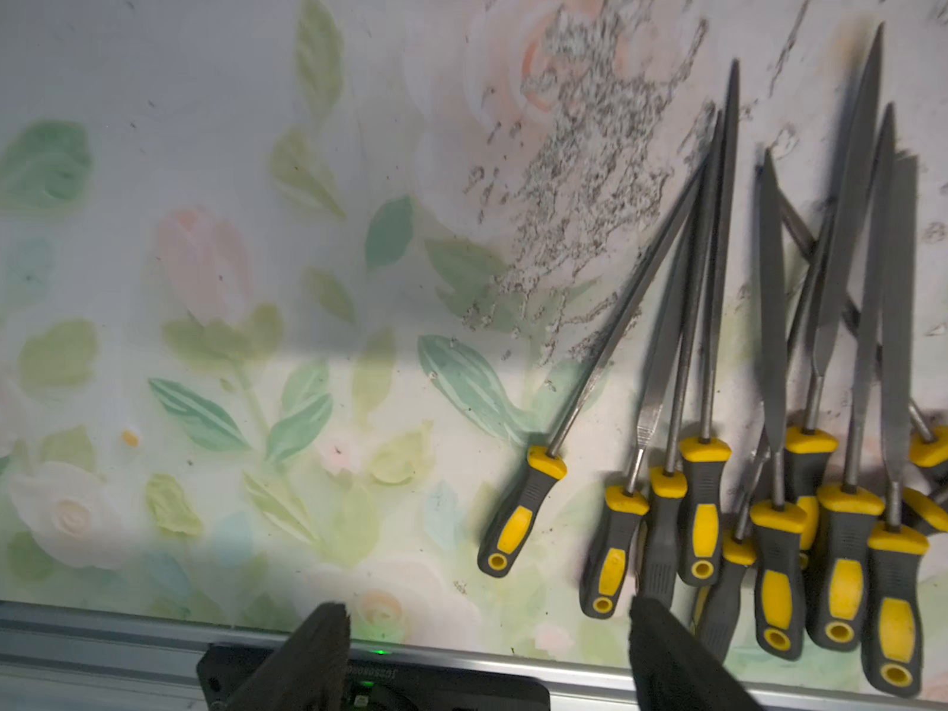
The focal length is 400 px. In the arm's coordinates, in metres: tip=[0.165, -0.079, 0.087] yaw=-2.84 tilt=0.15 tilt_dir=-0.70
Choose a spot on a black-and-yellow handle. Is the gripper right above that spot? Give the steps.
Black-and-yellow handle: pixel (509, 529)
Going straight down, the gripper lands at: (505, 429)
Error right in the image: about 0.003 m
Error up in the image: about -0.038 m
Image right, in the arm's axes = (cos(yaw), sin(yaw)) = (cos(-2.84), sin(-2.84)) = (-0.955, -0.297)
Image up, in the arm's axes = (-sin(yaw), cos(yaw)) = (0.297, -0.955)
Move = error right * image right + error up * image up = 0.003 * (-0.955, -0.297) + (-0.038) * (0.297, -0.955) = (-0.014, 0.035) m
Target = tip + move = (0.165, -0.079) + (-0.014, 0.035) = (0.151, -0.044) m
Length of the move = sqrt((-0.014)^2 + 0.035^2) = 0.038 m
Lined up (within 0.02 m)? 0.038 >= 0.02, so no
